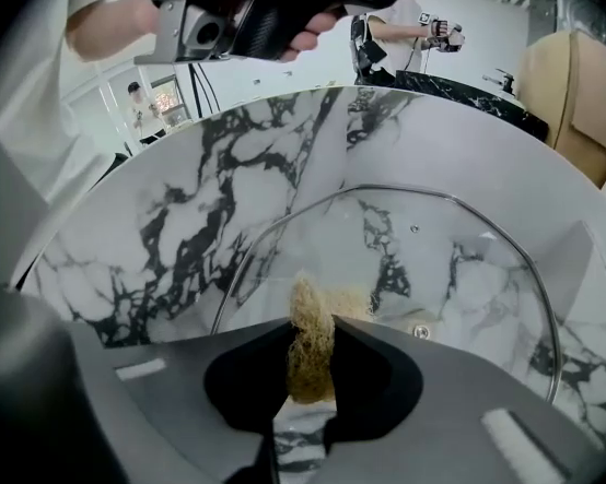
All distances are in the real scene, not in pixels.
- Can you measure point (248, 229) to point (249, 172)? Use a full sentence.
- Taking depth into account, point (248, 229) and point (249, 172) are 4.8 centimetres apart.
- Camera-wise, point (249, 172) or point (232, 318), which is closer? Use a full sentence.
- Depth-wise, of point (249, 172) and point (232, 318), the nearer is point (249, 172).
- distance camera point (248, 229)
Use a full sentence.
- The camera is separated from point (248, 229) by 13.7 centimetres.
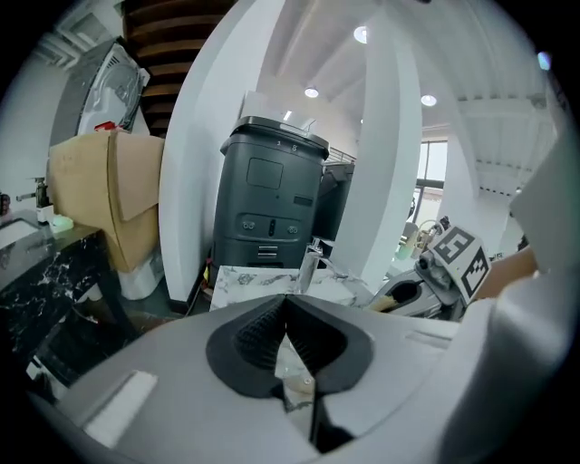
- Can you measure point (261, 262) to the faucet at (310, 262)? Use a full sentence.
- Taking depth into account, point (261, 262) and the faucet at (310, 262) are 44.4 centimetres apart.
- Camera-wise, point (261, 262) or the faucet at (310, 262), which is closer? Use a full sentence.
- Depth-wise, of point (261, 262) and the faucet at (310, 262), the nearer is the faucet at (310, 262).
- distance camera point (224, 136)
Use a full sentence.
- The camera is separated from point (224, 136) by 92.5 centimetres.
